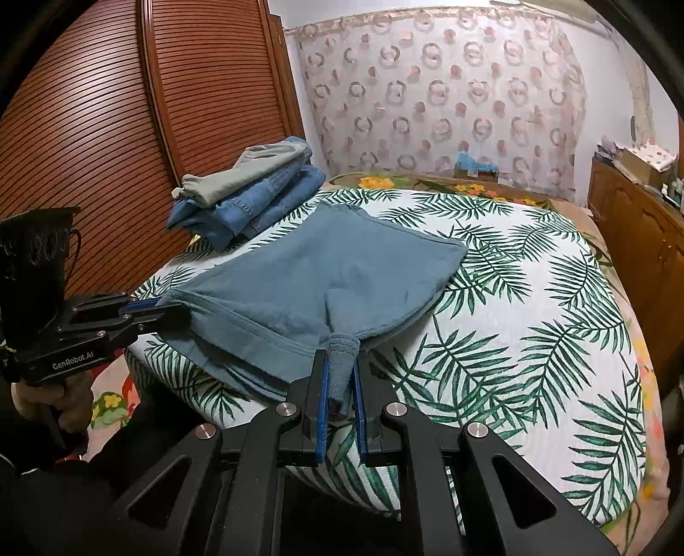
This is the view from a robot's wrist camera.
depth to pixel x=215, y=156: 88 cm
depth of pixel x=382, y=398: 9 cm
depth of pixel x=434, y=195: 45 cm
